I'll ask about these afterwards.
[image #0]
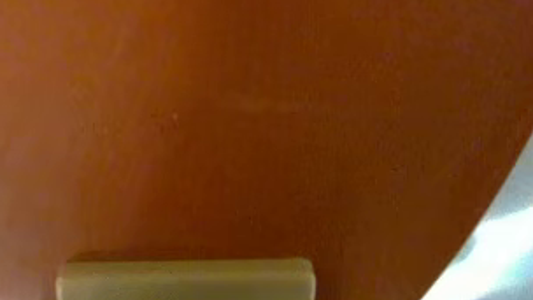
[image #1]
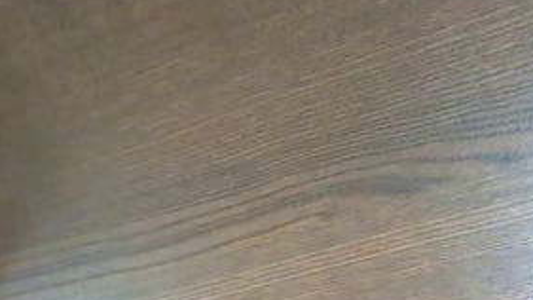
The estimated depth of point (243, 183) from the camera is 33 cm.
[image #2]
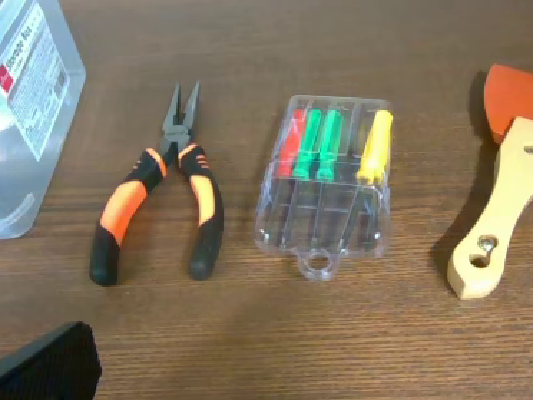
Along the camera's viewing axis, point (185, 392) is 22 cm out.
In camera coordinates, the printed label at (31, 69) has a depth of 29 cm.
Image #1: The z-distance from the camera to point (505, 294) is 33 cm.
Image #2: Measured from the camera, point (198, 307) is 24 cm away.
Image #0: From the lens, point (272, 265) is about 7 cm away.
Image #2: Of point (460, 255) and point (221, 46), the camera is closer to point (460, 255).
